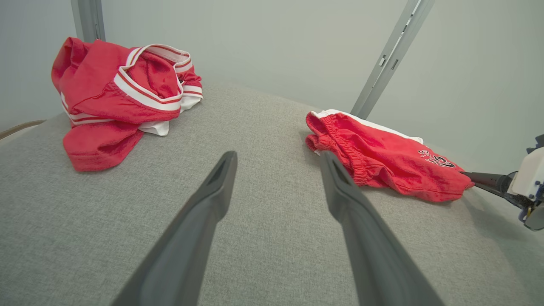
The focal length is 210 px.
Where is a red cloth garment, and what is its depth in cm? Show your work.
Position in the image: (386, 157)
Edges: (310, 134), (466, 188)
Size in pixels = √((466 - 310)² + (188 - 134)²) = 165 px
Actual size ≈ 23.8 cm
Distance = focal length × actual size / size in pixels = 210 × 23.8 / 165 = 30.3 cm
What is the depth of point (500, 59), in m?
0.663
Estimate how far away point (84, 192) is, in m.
0.193
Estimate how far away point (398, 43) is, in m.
0.676
